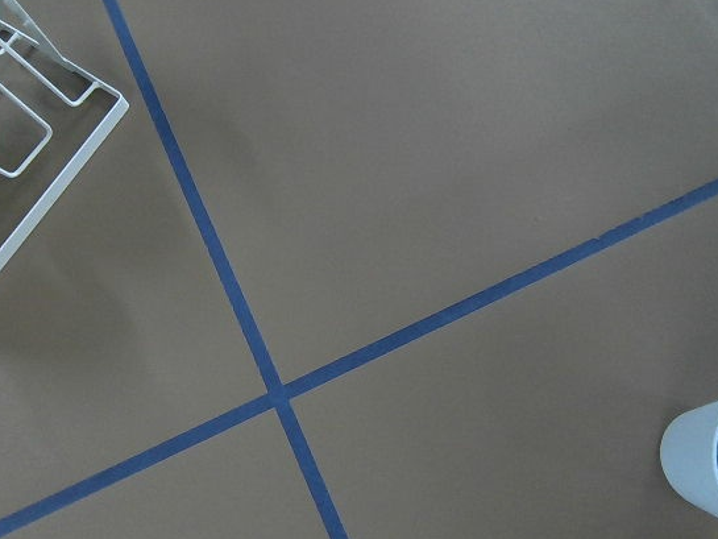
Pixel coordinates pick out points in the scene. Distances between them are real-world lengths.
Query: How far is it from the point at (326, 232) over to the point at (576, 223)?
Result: Just about 16.8 centimetres.
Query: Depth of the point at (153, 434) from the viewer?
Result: I'd estimate 38.8 centimetres.
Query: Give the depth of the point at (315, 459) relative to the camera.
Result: Somewhere near 38.2 centimetres.
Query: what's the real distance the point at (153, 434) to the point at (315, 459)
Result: Around 10.4 centimetres, point to point.
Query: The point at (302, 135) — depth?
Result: Somewhere near 43.4 centimetres.
